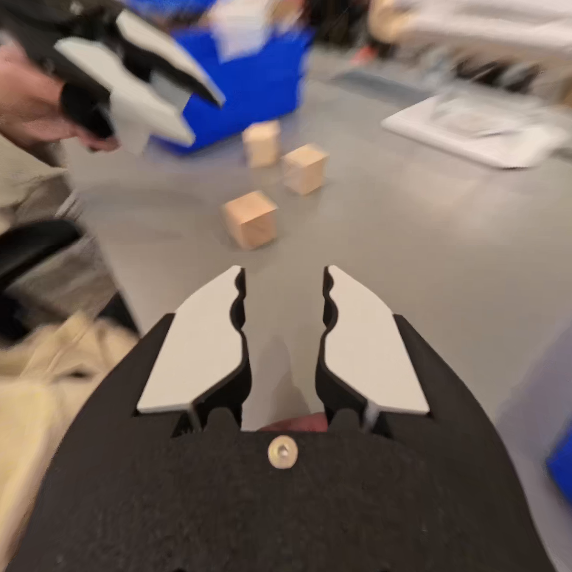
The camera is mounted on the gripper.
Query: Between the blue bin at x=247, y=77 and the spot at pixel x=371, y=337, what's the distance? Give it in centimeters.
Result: 45.2cm.
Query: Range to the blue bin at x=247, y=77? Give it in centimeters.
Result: 36.9cm.
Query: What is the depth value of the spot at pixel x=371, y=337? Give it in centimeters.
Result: 8.2cm.
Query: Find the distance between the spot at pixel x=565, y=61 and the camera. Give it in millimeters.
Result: 238mm.
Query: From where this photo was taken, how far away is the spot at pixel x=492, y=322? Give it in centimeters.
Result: 20.5cm.
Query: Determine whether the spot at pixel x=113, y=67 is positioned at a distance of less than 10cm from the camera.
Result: No.
